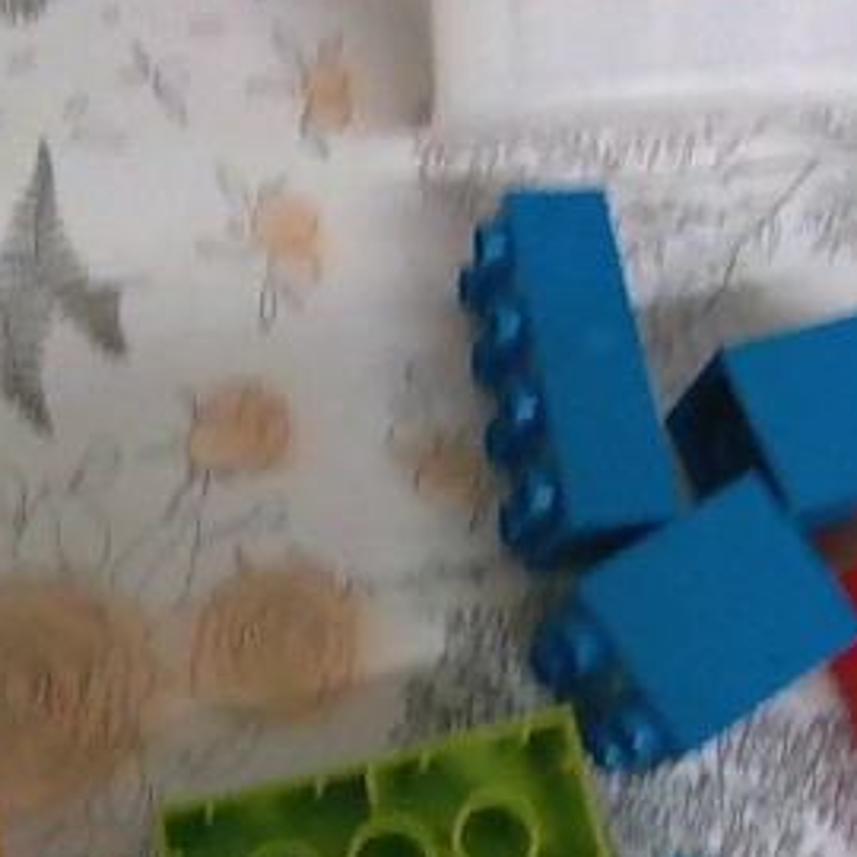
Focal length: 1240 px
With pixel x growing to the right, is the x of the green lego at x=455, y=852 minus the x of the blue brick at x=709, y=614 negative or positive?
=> negative
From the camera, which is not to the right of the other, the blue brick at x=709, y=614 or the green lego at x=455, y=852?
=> the green lego
